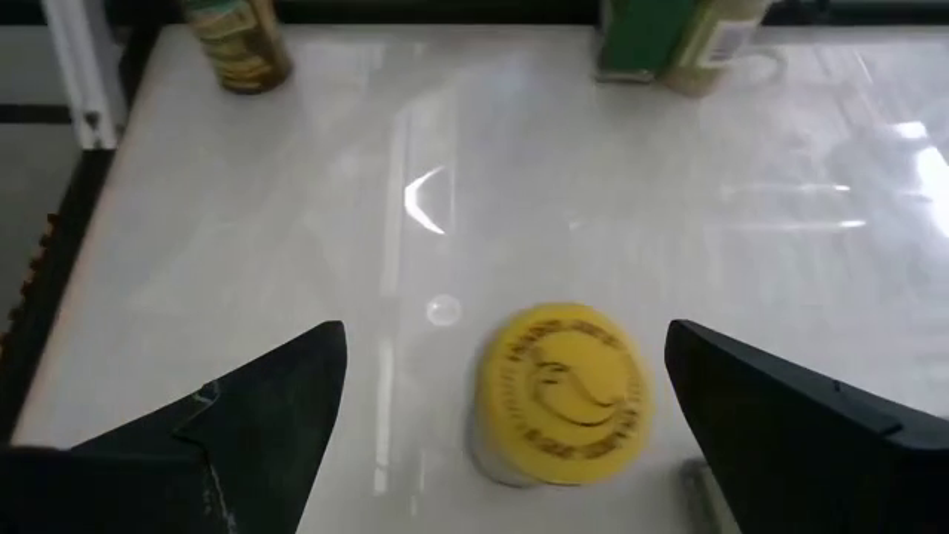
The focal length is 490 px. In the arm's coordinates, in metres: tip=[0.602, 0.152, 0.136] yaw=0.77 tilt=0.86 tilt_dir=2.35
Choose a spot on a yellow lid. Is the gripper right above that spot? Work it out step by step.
Yellow lid: at (565, 399)
Where the gripper would land: (511, 379)
Offset right in the image ≈ 0.014 m
Offset up in the image ≈ -0.005 m
Image right, in the arm's axes = (cos(yaw), sin(yaw)) = (cos(0.77), sin(0.77)) = (0.718, 0.696)
Image up, in the arm's axes = (-sin(yaw), cos(yaw)) = (-0.696, 0.718)
Move = offset right × image right + offset up × image up = 0.014 × (0.718, 0.696) + (-0.005) × (-0.696, 0.718) = (0.014, 0.006) m
New position = tip + move = (0.602, 0.152) + (0.014, 0.006) = (0.616, 0.158) m
Distance to move = √(0.014² + 0.006²) = 0.015 m
Lined up (within 0.02 m)? 0.015 < 0.02, so yes
